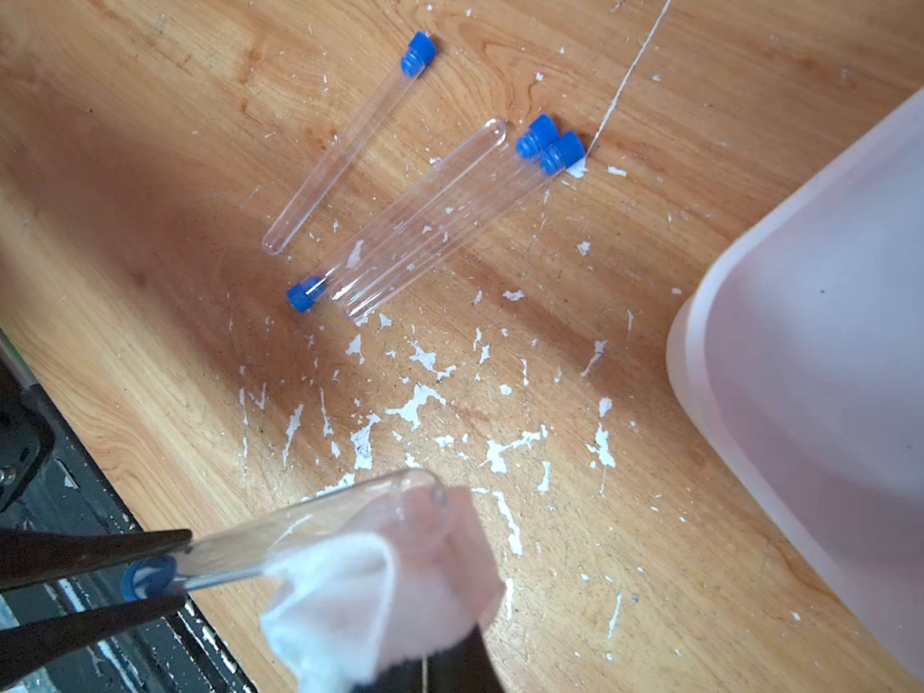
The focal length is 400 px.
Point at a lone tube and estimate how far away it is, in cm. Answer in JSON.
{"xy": [347, 143], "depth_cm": 26.5}
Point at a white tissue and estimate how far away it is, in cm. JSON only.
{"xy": [381, 597], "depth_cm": 7.4}
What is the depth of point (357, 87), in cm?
27.2
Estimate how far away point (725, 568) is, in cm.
19.0
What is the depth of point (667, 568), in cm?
19.6
